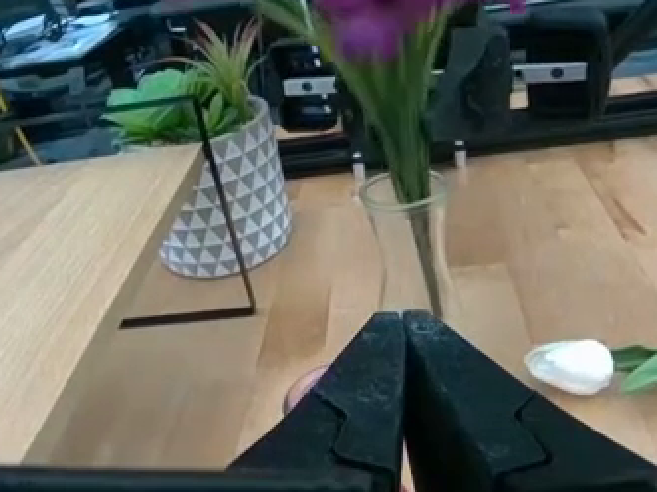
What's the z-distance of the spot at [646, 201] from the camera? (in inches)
The spot at [646, 201] has a depth from the camera of 22.2 inches.
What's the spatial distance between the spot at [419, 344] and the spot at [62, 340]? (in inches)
The direct distance between the spot at [419, 344] and the spot at [62, 340] works out to 8.5 inches.
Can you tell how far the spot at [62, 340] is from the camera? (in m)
The distance between the lens and the spot at [62, 340] is 0.268 metres.
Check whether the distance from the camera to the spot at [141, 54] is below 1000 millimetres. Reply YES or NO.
NO
